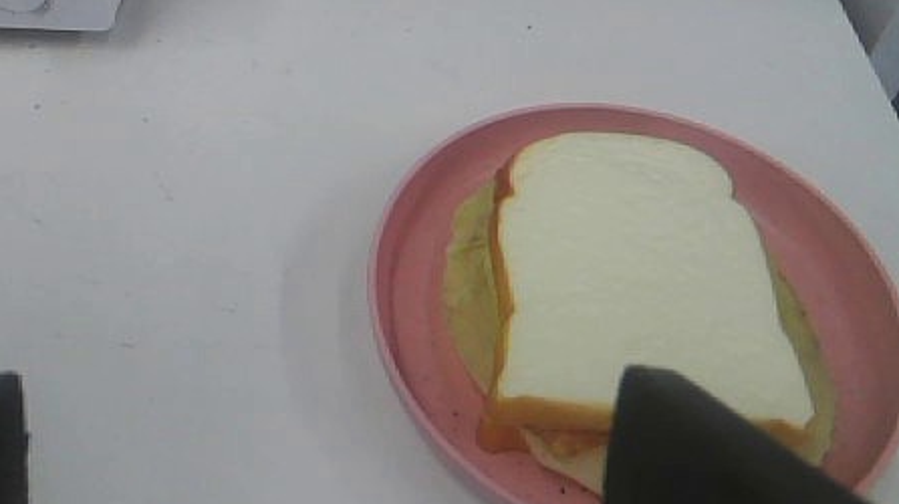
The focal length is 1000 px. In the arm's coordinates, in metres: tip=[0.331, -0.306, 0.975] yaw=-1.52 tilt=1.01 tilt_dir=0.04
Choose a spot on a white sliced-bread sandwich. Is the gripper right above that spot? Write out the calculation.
White sliced-bread sandwich: at (641, 281)
Where the gripper would land: below the image
Offset right in the image ~ 0.130 m
Offset up in the image ~ 0.148 m
Image right, in the arm's axes = (cos(yaw), sin(yaw)) = (cos(-1.52), sin(-1.52)) = (0.051, -0.999)
Image up, in the arm's axes = (-sin(yaw), cos(yaw)) = (0.999, 0.051)
Move = offset right * image right + offset up * image up = 0.130 * (0.051, -0.999) + 0.148 * (0.999, 0.051) = (0.154, -0.122) m
Target = tip + move = (0.331, -0.306) + (0.154, -0.122) = (0.485, -0.428) m
Length of the move = sqrt(0.154**2 + (-0.122)**2) = 0.196 m
Lined up (within 0.02 m)? 0.196 >= 0.02, so no
